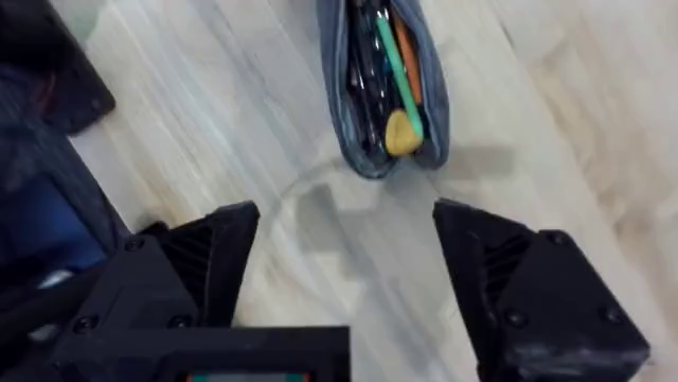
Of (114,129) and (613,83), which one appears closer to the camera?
(613,83)

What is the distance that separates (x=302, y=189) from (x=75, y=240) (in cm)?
133.2

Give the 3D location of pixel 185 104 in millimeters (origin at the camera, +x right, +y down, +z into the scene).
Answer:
(-168, -86, 413)

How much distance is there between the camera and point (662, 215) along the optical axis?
390 mm

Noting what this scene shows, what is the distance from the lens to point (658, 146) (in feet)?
1.251

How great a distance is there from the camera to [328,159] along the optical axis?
409mm

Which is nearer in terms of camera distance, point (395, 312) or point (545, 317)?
point (545, 317)

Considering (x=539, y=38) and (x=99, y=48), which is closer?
(x=539, y=38)

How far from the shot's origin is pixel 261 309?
43.8 cm

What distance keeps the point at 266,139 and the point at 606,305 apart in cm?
34.0

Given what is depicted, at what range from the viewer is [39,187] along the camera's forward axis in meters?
1.363

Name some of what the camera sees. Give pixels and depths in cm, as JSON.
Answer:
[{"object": "green pen", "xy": [394, 52], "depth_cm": 35.0}, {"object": "gaping bag", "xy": [350, 126], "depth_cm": 32.9}]

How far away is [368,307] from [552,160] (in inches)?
9.68

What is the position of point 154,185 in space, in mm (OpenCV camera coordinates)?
(-209, 0, 428)

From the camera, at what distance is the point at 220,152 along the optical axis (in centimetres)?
41.7

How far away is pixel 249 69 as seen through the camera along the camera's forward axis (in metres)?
0.402

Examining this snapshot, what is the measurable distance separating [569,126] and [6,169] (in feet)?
5.677

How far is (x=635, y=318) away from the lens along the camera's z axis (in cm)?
40.6
